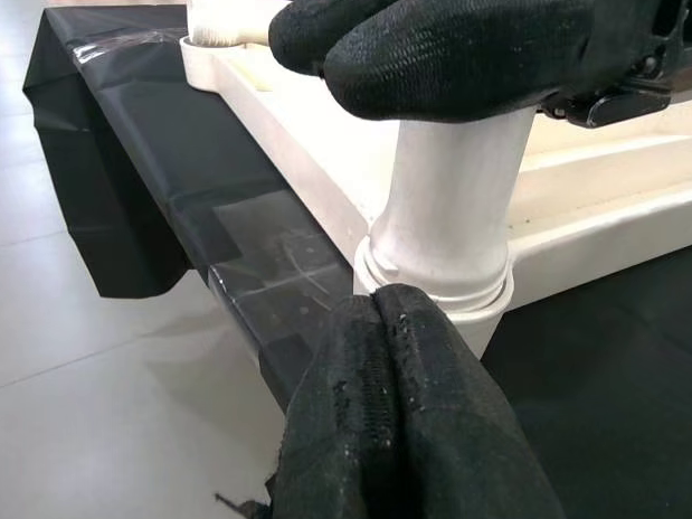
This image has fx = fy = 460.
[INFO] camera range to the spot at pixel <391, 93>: 7.2 centimetres
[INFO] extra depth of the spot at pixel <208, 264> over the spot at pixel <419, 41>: 12.5 centimetres
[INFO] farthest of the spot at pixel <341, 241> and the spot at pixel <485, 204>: the spot at pixel <341, 241>
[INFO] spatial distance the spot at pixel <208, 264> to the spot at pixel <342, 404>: 14.6 centimetres
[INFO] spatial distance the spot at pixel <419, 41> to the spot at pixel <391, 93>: 0.8 centimetres
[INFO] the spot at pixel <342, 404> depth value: 6.1 centimetres
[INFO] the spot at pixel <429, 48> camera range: 6.9 centimetres
